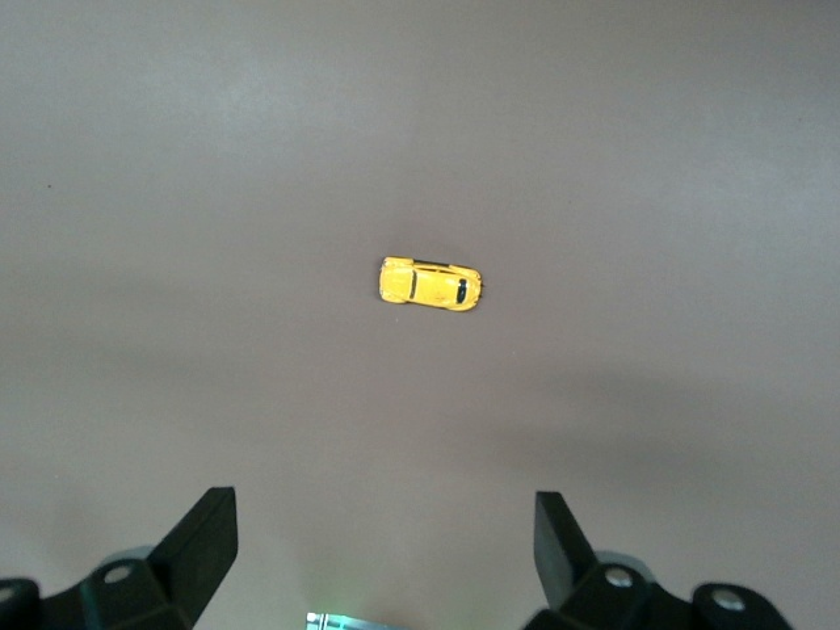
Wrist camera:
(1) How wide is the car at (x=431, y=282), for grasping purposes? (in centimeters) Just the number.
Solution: 4.5
